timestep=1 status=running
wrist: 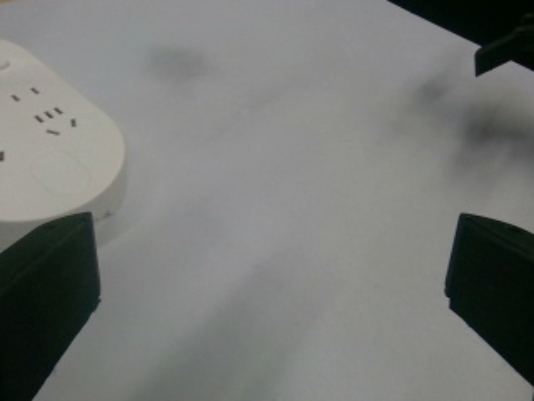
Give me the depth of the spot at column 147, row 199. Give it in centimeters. 23.2
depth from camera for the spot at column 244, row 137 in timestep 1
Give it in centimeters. 29.2
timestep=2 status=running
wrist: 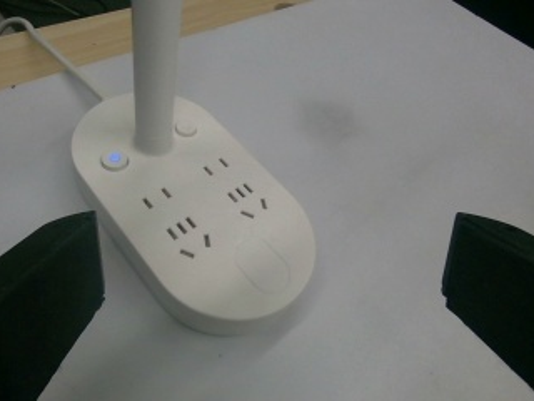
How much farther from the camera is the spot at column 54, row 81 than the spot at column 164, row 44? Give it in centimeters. 10.9
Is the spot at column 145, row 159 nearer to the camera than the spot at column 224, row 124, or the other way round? spot at column 145, row 159
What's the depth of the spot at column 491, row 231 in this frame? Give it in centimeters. 8.1
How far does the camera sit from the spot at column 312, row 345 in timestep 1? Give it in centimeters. 20.4
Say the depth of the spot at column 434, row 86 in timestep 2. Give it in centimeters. 40.7
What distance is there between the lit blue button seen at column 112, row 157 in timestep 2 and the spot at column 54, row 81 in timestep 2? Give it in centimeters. 12.1
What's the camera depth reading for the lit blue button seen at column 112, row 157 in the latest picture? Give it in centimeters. 20.7
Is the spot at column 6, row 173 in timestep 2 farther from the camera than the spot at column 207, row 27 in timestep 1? Nope.
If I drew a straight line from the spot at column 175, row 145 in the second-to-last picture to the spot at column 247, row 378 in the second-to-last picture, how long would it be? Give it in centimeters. 16.5
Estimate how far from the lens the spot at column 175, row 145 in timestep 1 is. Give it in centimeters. 26.6
